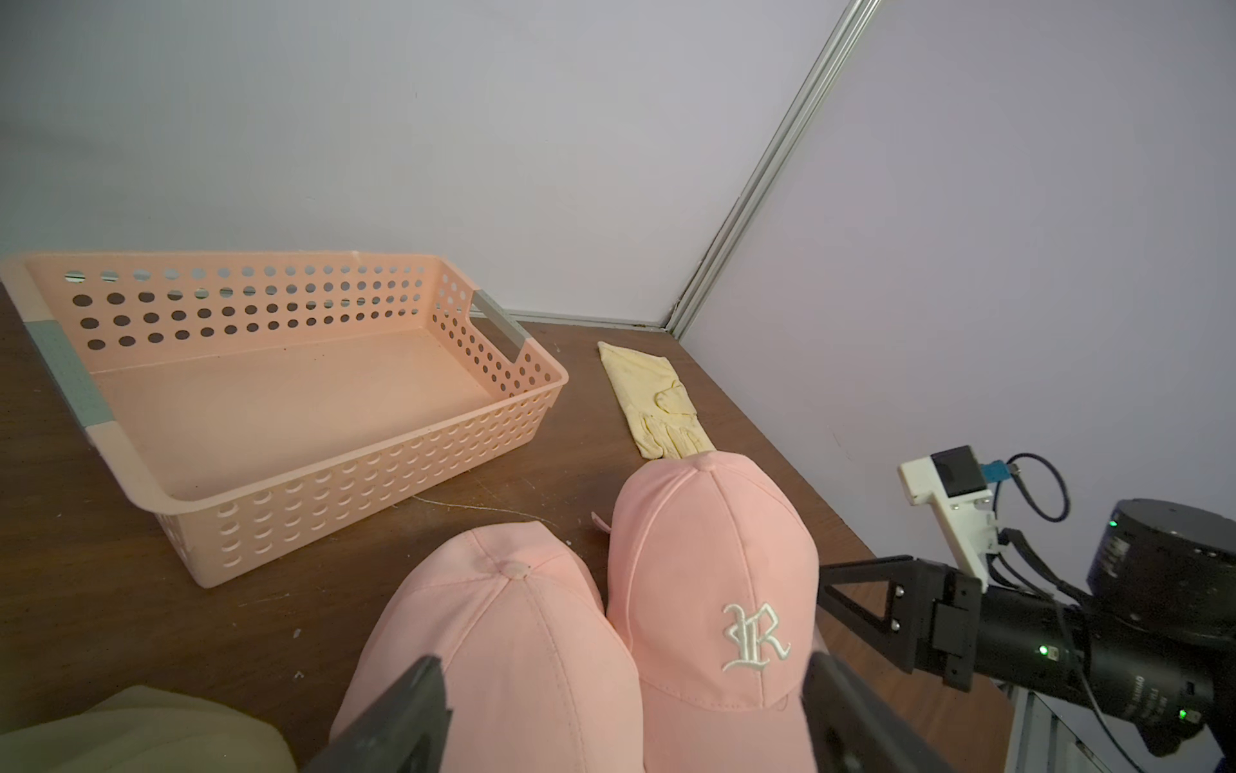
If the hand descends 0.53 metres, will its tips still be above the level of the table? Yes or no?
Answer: No.
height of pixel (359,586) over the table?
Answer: 0.000 metres.
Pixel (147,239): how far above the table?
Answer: 0.031 metres.
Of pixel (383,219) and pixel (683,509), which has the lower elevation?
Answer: Pixel (383,219).
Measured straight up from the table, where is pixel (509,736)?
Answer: 0.104 metres.
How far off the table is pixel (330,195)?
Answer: 0.098 metres.
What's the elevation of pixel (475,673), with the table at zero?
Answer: 0.106 metres.
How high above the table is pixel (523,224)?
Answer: 0.115 metres.
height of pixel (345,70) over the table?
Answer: 0.203 metres.
